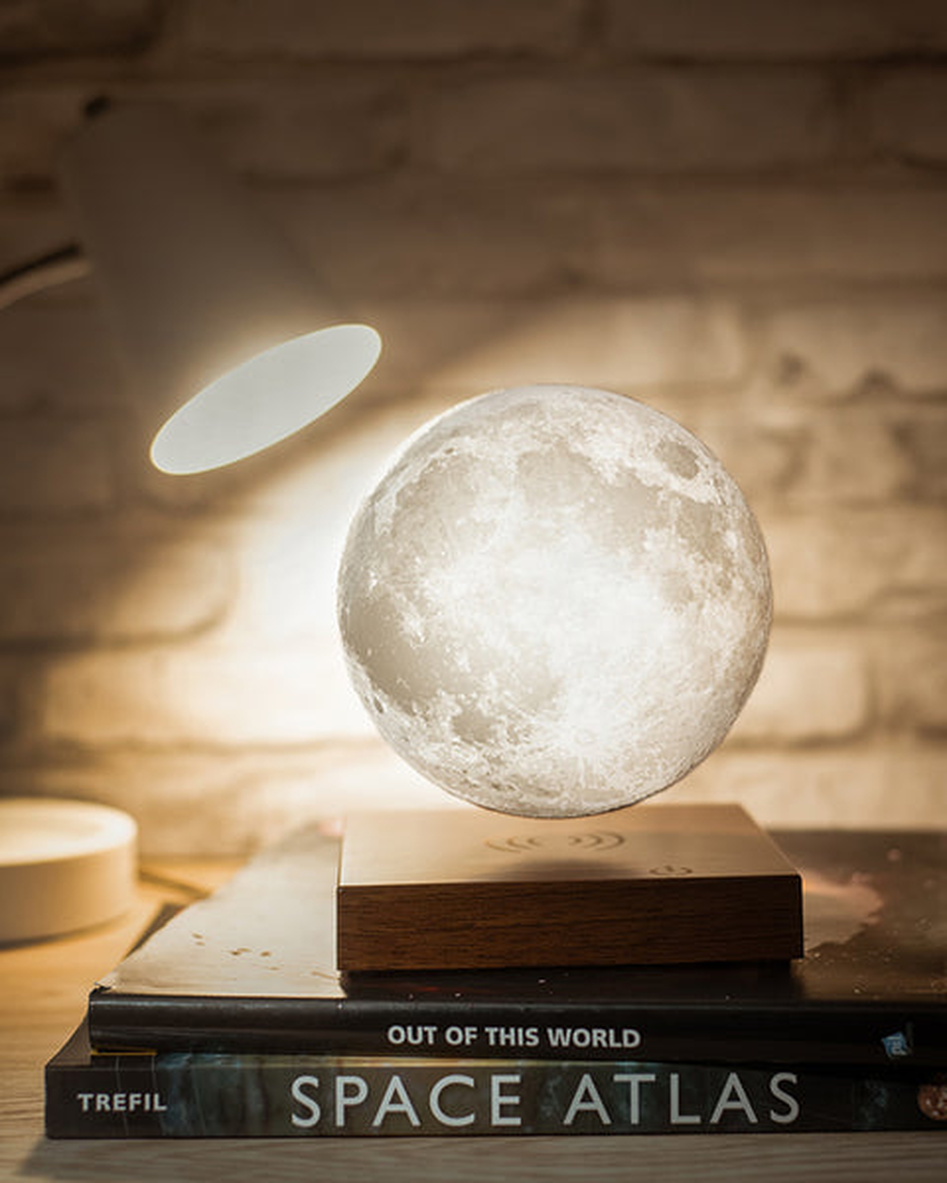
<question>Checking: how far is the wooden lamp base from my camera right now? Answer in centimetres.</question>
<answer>57.8</answer>
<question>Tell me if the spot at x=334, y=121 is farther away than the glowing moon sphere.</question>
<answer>yes</answer>
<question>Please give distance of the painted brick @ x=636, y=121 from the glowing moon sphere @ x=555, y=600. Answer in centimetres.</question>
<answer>36.0</answer>
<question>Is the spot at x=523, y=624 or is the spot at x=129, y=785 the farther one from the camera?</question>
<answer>spot at x=129, y=785</answer>
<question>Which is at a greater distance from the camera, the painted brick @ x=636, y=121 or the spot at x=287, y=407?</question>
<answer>painted brick @ x=636, y=121</answer>
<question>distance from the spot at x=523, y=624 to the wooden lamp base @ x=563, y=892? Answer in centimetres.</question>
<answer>9.6</answer>
